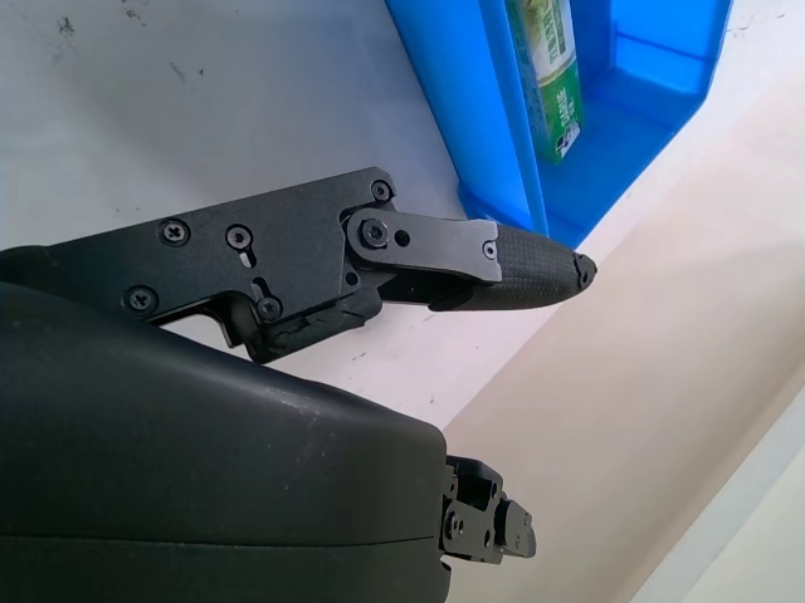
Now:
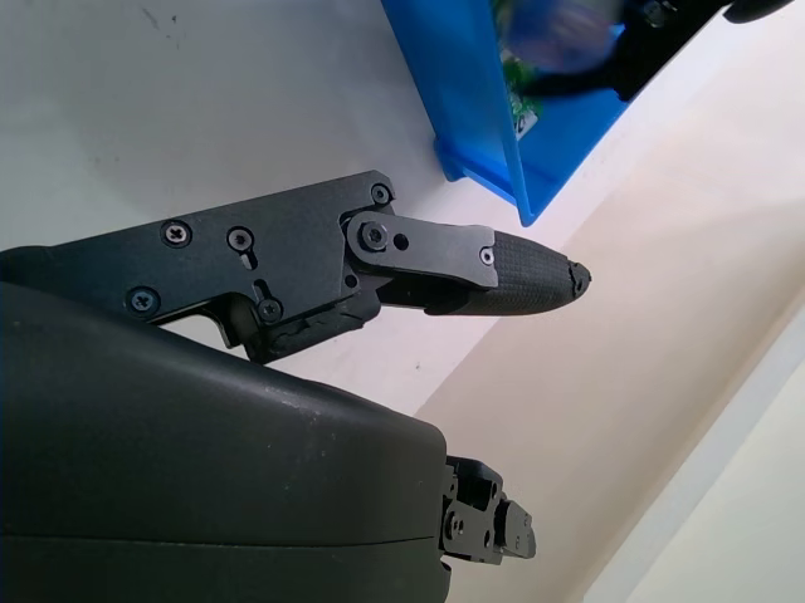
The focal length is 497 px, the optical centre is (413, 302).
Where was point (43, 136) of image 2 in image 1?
[63, 189]
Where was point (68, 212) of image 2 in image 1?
hidden
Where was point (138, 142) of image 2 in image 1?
[163, 192]
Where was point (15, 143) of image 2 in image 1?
[33, 197]
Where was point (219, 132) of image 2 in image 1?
[248, 180]
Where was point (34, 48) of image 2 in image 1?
[57, 99]
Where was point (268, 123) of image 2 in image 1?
[300, 170]
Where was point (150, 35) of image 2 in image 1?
[179, 83]
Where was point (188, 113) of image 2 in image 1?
[216, 161]
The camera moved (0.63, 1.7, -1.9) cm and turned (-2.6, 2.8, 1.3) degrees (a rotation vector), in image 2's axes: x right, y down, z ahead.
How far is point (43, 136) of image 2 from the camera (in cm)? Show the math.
Match in image 1: (63, 189)
Lens distortion: small
With the camera's turn undone = (63, 189) rotated by (2.6, -2.8, -1.3) degrees = (18, 169)
Shift in y = 169 - 136 = 33 px
Pixels from centre = 169 - 302 = -133 px
Depth = (focal length * move down - pixels from centre * move ahead) / shift = (497 * 1.7 - (-133) * (-1.9)) / 33 = (844.9 - 252.7) / 33 = 592.2 / 33 = 17.9 cm
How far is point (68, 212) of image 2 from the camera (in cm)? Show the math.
Match in image 1: hidden, so can't triangulate
Estimated depth: about 19.4 cm
